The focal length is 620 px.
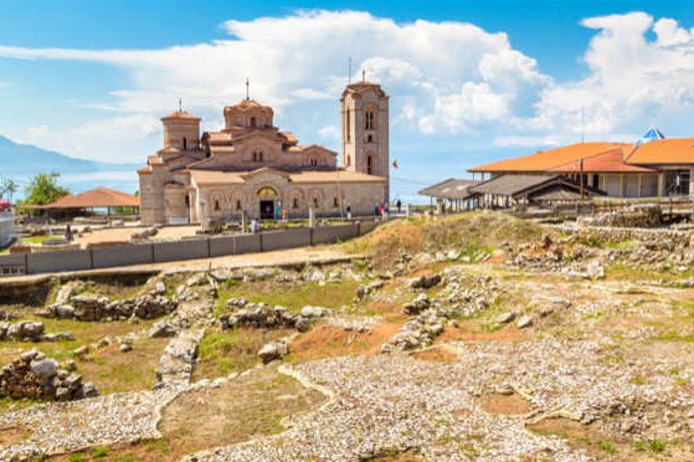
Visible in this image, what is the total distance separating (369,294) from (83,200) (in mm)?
45518

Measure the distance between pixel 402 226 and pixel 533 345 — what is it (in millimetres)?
20454

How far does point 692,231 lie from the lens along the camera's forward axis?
2796 cm

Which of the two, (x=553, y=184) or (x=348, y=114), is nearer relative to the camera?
(x=553, y=184)

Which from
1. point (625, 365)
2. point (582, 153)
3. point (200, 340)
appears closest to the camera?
point (625, 365)

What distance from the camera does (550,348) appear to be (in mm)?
18145

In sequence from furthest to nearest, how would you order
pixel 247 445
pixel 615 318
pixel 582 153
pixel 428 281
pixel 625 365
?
pixel 582 153 → pixel 428 281 → pixel 615 318 → pixel 625 365 → pixel 247 445

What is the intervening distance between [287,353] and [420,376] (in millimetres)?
6276

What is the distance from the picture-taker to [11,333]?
2493cm

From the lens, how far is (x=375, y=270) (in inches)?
1376

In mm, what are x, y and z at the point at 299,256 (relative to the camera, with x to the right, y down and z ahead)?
(-2781, 1507, 36791)

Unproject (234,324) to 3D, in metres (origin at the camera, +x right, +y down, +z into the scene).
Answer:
(-4.61, 3.83, 25.47)

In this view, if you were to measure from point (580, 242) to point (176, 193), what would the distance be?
37.3 m

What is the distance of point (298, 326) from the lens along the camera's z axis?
25.4 m

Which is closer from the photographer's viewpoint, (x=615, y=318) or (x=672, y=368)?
(x=672, y=368)

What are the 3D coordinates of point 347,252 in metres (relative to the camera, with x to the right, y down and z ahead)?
(0.01, 1.31, 37.39)

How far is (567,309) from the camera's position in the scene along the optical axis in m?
21.3

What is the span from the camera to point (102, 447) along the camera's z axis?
13.6 metres

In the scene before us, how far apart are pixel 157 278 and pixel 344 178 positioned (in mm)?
27321

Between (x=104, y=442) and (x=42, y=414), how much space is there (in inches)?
118

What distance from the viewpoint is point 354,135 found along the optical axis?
64205mm

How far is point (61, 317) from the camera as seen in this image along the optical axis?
28.9m

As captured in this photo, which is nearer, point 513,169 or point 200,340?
point 200,340
